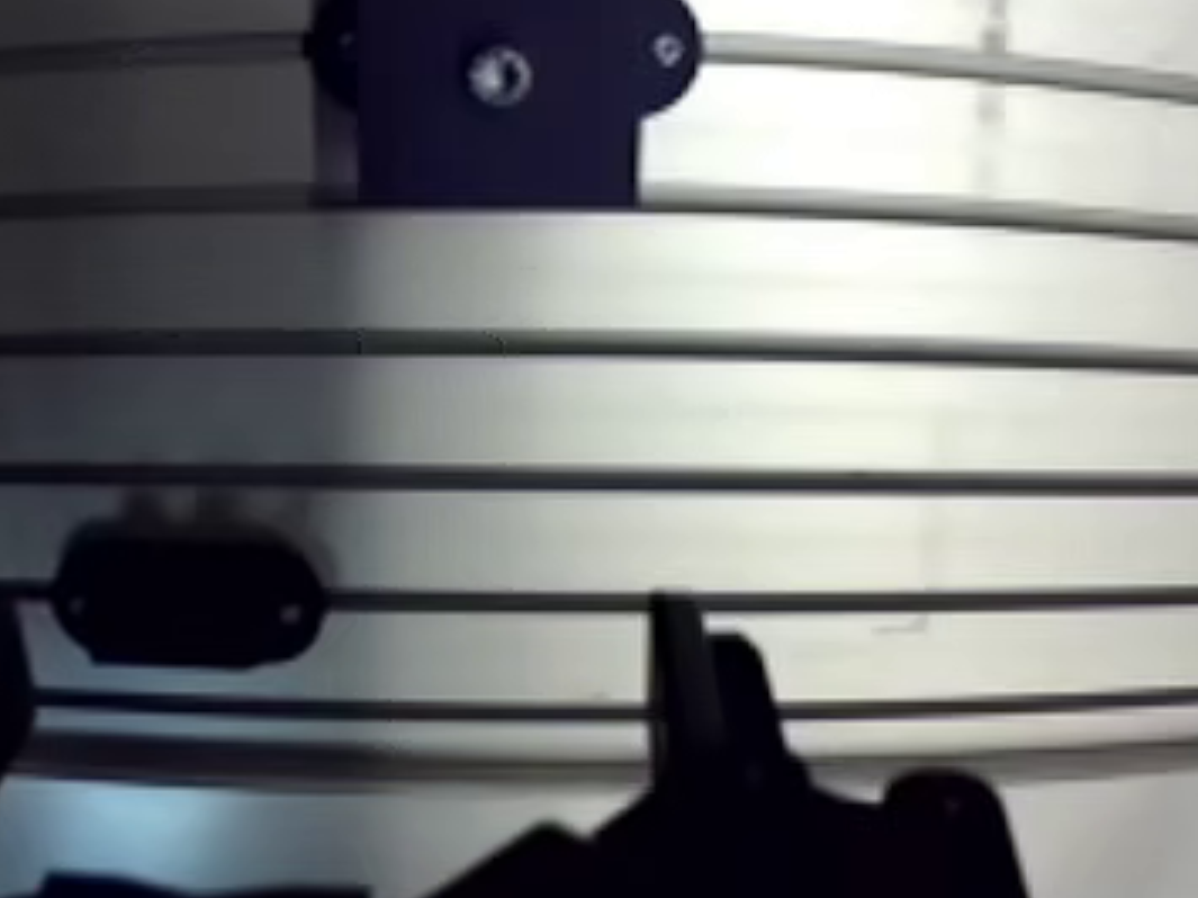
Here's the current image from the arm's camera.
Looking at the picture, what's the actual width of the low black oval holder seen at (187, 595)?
5.2 centimeters
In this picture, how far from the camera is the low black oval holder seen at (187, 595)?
45.4 centimeters
